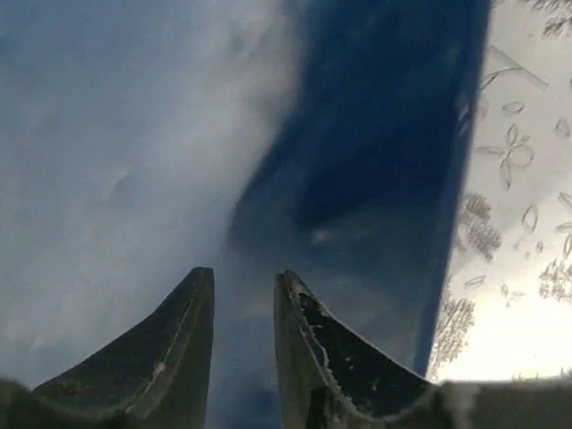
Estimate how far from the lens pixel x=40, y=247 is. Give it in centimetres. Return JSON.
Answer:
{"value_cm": 17.1}
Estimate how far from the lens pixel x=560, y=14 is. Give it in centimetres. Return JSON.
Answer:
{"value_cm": 18.6}
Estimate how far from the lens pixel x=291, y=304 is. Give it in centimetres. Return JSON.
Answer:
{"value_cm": 11.5}
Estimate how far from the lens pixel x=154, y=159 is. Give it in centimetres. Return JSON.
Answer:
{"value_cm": 15.6}
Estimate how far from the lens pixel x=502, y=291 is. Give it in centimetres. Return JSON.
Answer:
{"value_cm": 23.0}
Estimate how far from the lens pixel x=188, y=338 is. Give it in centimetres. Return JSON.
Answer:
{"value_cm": 9.8}
